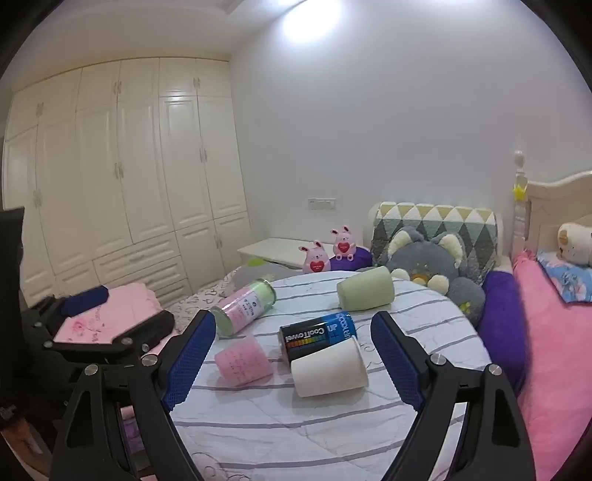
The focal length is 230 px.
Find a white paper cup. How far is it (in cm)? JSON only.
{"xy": [332, 369], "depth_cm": 24.1}
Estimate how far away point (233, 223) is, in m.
2.214
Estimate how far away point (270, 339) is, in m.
0.390
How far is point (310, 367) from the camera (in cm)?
25.1
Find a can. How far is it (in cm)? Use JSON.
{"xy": [241, 308], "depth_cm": 41.0}
